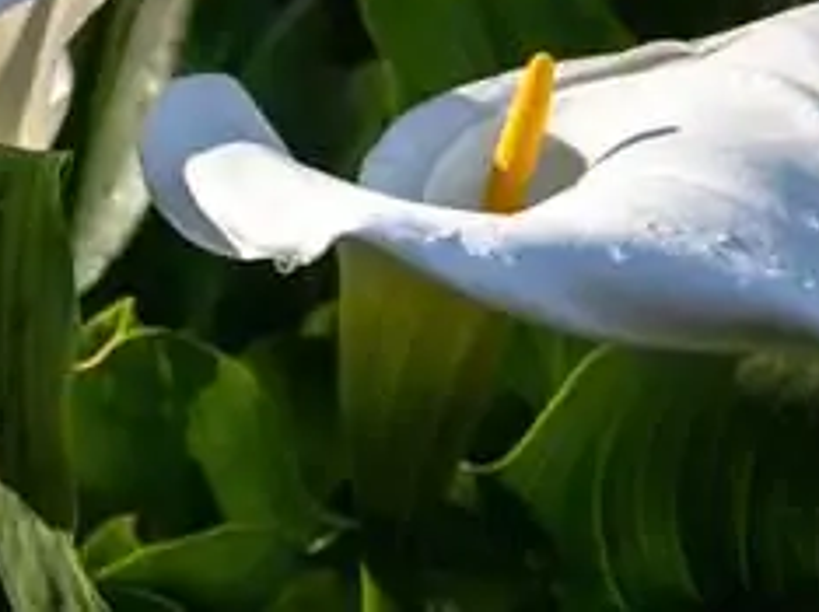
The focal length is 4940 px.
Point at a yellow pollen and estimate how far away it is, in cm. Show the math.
Pixel: (519, 138)
Endpoints: (498, 211), (547, 54)
Apparent span = √((547 − 498)² + (211 − 54)²) = 164 px
True span ≈ 2.9 cm
Distance = focal length × true span ÷ apparent span = 4940 × 2.9 ÷ 164 = 87.4 cm
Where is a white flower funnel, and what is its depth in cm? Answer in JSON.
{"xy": [628, 197], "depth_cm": 78.9}
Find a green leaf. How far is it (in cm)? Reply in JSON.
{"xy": [159, 5], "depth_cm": 100.7}
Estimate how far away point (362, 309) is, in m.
0.88
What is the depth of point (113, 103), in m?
1.02
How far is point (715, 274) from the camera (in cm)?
75.9
